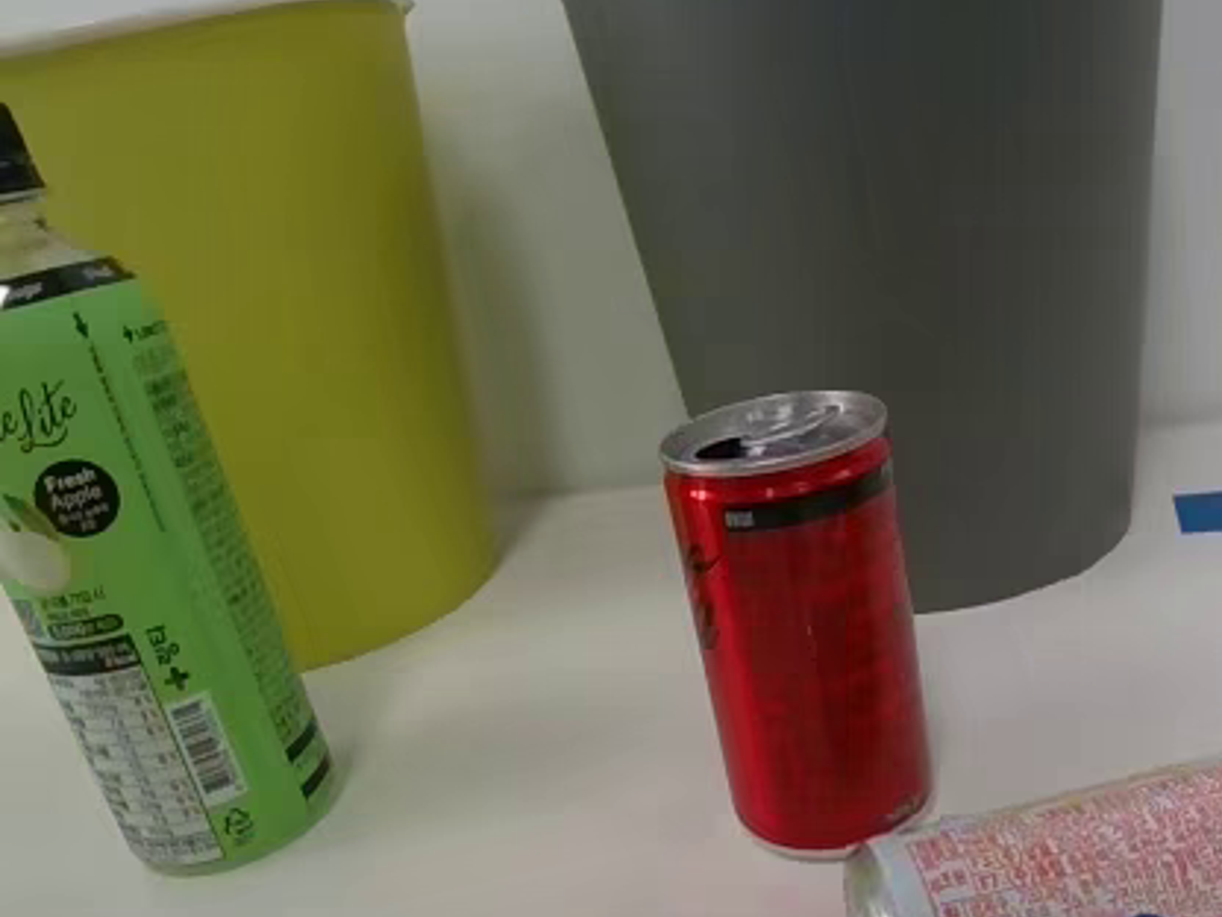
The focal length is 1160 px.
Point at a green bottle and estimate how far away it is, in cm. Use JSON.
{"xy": [118, 539], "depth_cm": 28.7}
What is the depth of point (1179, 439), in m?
0.500
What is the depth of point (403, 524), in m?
0.454
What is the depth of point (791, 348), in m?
0.367
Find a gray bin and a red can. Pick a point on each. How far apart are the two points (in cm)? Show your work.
Gray bin: at (926, 113), depth ≈ 32.3 cm
Red can: at (791, 545), depth ≈ 25.0 cm
Difference across the image ≈ 13.4 cm
Depth difference = 32.3 − 25.0 = 7.3 cm
Distance = √(difference across the image² + depth difference²) = √(13.4² + 7.3²) = 15.3 cm
